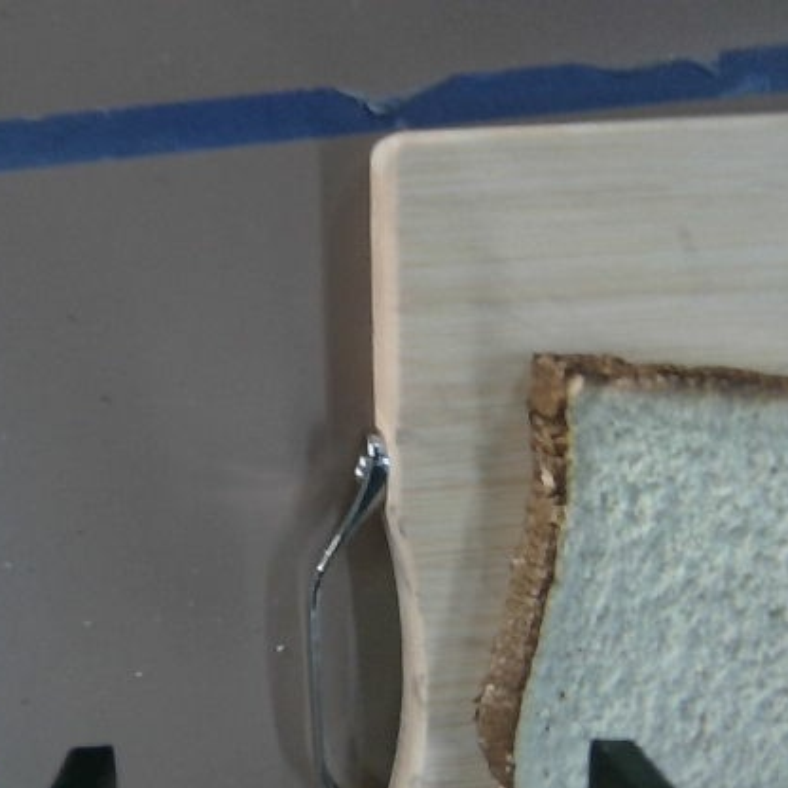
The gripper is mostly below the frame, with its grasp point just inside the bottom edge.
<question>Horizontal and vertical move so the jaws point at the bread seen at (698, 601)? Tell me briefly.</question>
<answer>Adjust 7.5 centimetres to the right and 2.6 centimetres up.</answer>
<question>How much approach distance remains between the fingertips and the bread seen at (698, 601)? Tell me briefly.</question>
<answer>2.5 centimetres ahead.</answer>
